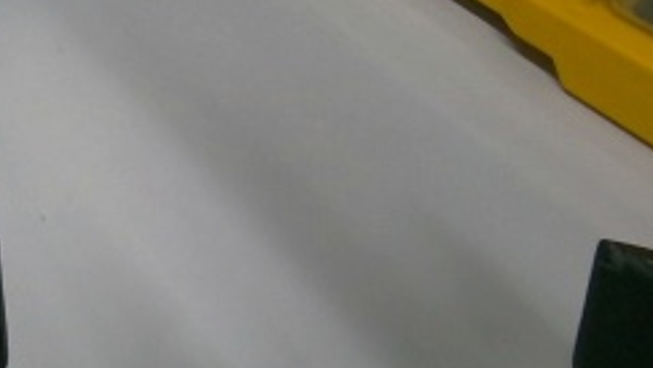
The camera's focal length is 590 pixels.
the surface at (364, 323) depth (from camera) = 0.16 meters
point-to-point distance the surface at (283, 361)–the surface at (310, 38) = 0.12 meters
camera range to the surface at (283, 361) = 0.15 meters
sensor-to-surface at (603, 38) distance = 0.20 meters
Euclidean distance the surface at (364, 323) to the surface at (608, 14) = 0.13 meters
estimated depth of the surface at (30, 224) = 0.16 meters
